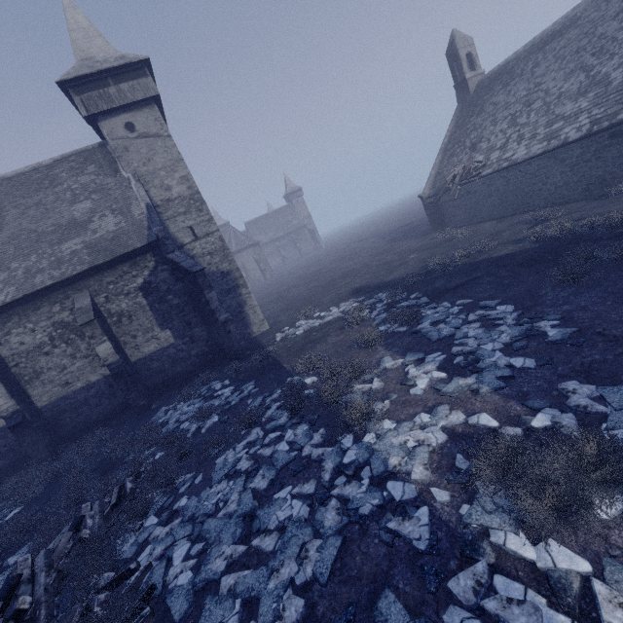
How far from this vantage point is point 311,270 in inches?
1615

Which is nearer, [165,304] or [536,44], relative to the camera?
[165,304]

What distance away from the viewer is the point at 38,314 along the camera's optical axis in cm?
1386

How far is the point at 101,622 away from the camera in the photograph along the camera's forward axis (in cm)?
468

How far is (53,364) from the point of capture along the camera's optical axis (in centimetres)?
1420

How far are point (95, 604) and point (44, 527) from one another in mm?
4810

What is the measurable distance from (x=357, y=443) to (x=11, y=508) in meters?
12.7

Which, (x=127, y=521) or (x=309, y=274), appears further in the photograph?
(x=309, y=274)

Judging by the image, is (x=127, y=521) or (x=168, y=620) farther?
(x=127, y=521)

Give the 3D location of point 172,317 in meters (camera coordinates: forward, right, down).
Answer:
(15.48, -6.90, 0.31)

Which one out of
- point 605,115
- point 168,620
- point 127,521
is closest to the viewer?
point 168,620

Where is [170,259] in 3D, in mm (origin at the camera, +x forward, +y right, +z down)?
(14781, -6675, -2471)

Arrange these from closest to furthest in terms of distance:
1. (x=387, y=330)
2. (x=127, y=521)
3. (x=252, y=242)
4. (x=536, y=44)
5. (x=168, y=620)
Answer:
(x=168, y=620) < (x=127, y=521) < (x=387, y=330) < (x=536, y=44) < (x=252, y=242)

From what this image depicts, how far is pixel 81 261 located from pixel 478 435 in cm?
1639

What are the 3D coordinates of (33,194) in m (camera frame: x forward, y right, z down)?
(15.57, -13.89, -5.86)

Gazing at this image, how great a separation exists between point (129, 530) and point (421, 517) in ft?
19.6

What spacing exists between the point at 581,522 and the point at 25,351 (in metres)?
18.8

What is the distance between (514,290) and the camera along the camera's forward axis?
9.43 metres

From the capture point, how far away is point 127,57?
1554 cm

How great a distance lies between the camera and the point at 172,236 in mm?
17297

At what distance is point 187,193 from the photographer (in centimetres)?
1728

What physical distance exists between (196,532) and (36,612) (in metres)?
2.84

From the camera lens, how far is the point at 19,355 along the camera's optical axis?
13805 millimetres
